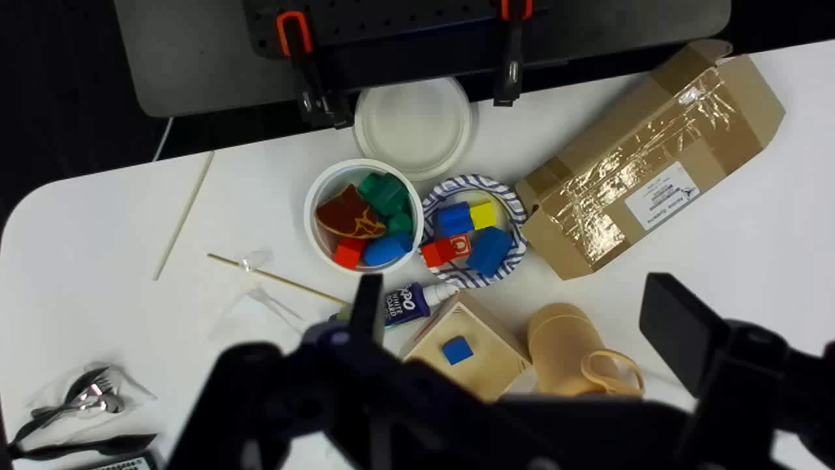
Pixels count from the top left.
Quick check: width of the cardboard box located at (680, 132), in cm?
14.8 cm.

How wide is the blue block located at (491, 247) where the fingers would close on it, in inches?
1.7 in.

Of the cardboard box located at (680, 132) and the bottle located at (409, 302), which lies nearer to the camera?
The cardboard box.

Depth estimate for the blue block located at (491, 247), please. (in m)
0.617 m.

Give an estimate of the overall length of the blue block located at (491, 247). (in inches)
2.4 in.

